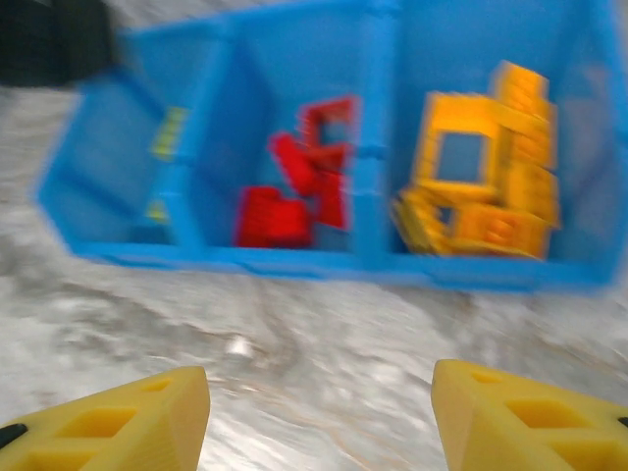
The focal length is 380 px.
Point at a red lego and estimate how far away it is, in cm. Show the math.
Location: (301, 176)
Edges: (284, 170), (307, 157)
Apparent span = √((307 - 284)² + (170 - 157)²) = 26 px
Real span ≈ 2.6 cm
Distance = focal length · real span / apparent span = 380 · 2.6 / 26 = 38.0 cm
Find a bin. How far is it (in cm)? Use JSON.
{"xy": [240, 71], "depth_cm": 37.2}
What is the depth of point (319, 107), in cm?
39.0
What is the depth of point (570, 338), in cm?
27.6
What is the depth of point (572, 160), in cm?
27.7
